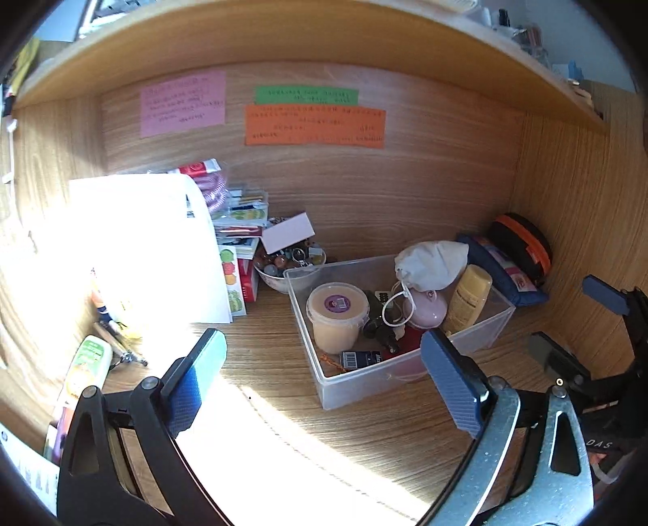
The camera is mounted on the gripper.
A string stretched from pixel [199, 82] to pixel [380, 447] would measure 453 millimetres.
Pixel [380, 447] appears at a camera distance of 172 millimetres.
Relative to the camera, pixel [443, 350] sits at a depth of 82 millimetres.
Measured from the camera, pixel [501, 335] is 278 millimetres away.
